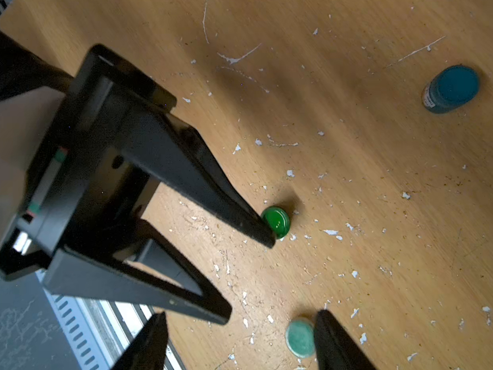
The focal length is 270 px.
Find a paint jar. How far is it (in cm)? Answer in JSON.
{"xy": [452, 89], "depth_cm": 23.3}
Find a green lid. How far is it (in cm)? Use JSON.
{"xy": [275, 215], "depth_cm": 27.8}
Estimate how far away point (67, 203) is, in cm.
10.5
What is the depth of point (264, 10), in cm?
31.5
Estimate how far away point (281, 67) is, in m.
0.308
